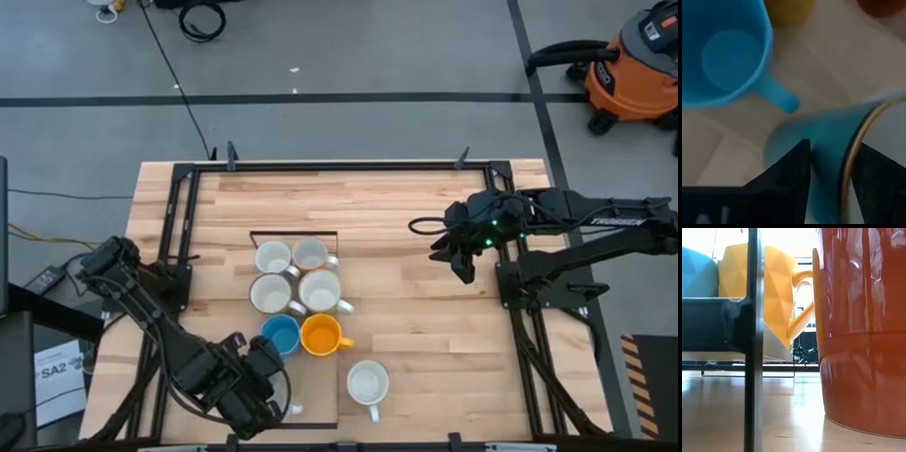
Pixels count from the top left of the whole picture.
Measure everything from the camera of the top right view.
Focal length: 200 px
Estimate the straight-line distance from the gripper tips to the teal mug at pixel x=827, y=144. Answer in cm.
1.7
